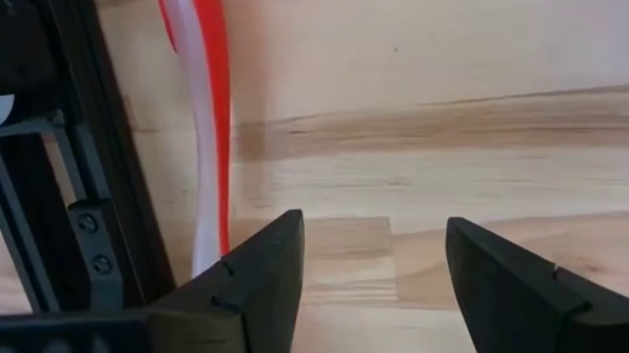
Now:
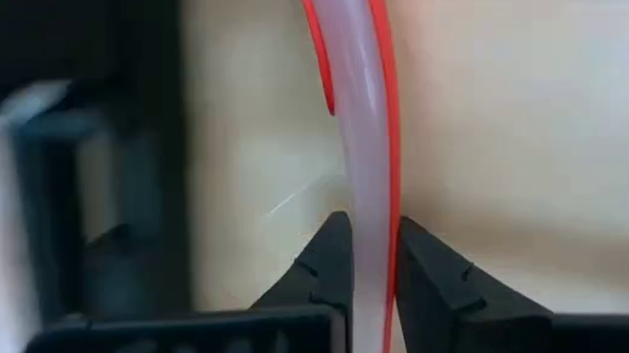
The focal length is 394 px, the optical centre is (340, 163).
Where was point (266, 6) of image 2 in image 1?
[148, 15]
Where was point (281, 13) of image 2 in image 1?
[159, 18]
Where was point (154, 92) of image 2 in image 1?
[82, 92]
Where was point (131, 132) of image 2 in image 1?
[71, 123]
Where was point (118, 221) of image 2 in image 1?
[77, 192]
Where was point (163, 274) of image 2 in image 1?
[120, 224]
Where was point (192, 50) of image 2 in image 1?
[104, 57]
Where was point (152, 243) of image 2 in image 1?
[106, 201]
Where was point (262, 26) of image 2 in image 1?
[149, 29]
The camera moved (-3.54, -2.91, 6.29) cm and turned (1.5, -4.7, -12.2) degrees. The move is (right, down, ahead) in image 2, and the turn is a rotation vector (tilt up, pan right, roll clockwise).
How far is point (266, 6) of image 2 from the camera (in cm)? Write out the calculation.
Same point in image 1: (148, 15)
Lens distortion: small
With the camera's turn undone = (148, 15) rotated by (-1.5, 4.7, 12.2) degrees = (221, -1)
Shift in x = 221 − 266 = -45 px
Pixels from centre = 221 − 340 = -119 px
Depth = (focal length × move right − pixels from centre × move ahead) ÷ shift = (394 × (-3.54) − (-119) × 6.29) ÷ (-45) = (-1394.76 − (-748.51)) ÷ (-45) = -646.25 ÷ (-45) = 14.4 cm
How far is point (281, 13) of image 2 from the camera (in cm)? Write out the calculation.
Same point in image 1: (159, 18)
Lens distortion: small
With the camera's turn undone = (159, 18) rotated by (-1.5, 4.7, 12.2) degrees = (230, 4)
Shift in x = 230 − 281 = -51 px
Pixels from centre = 230 − 340 = -110 px
Depth = (focal length × move right − pixels from centre × move ahead) ÷ shift = (394 × (-3.54) − (-110) × 6.29) ÷ (-51) = (-1394.76 − (-691.9)) ÷ (-51) = -702.86 ÷ (-51) = 13.8 cm
